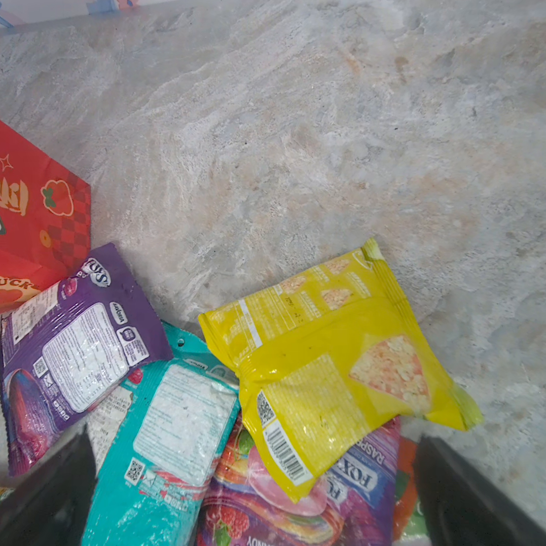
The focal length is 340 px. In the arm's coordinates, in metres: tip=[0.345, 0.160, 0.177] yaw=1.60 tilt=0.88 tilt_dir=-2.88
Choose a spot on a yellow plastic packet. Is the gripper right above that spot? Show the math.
Yellow plastic packet: pixel (321, 343)
Going straight down, the gripper lands at: (302, 433)
Offset right in the picture ~ 0.012 m
Offset up in the picture ~ 0.044 m
Picture right, in the arm's axes = (cos(yaw), sin(yaw)) = (cos(1.60), sin(1.60)) = (-0.029, 1.000)
Picture up, in the arm's axes = (-sin(yaw), cos(yaw)) = (-1.000, -0.029)
Move = offset right * picture right + offset up * picture up = 0.012 * (-0.029, 1.000) + 0.044 * (-1.000, -0.029) = (-0.044, 0.011) m
Goal = tip + move = (0.345, 0.160) + (-0.044, 0.011) = (0.301, 0.171) m
Length of the move = sqrt((-0.044)**2 + 0.011**2) = 0.045 m
Lined up (within 0.02 m)? 0.045 >= 0.02, so no
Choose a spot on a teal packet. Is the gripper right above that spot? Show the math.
Teal packet: pixel (172, 436)
Going straight down, the gripper lands at: (302, 433)
Offset right in the picture ~ -0.091 m
Offset up in the picture ~ -0.004 m
Picture right, in the arm's axes = (cos(yaw), sin(yaw)) = (cos(1.60), sin(1.60)) = (-0.029, 1.000)
Picture up, in the arm's axes = (-sin(yaw), cos(yaw)) = (-1.000, -0.029)
Move = offset right * picture right + offset up * picture up = -0.091 * (-0.029, 1.000) + (-0.004) * (-1.000, -0.029) = (0.007, -0.091) m
Goal = tip + move = (0.345, 0.160) + (0.007, -0.091) = (0.352, 0.069) m
Length of the move = sqrt(0.007**2 + (-0.091)**2) = 0.091 m
Lined up (within 0.02 m)? 0.091 >= 0.02, so no
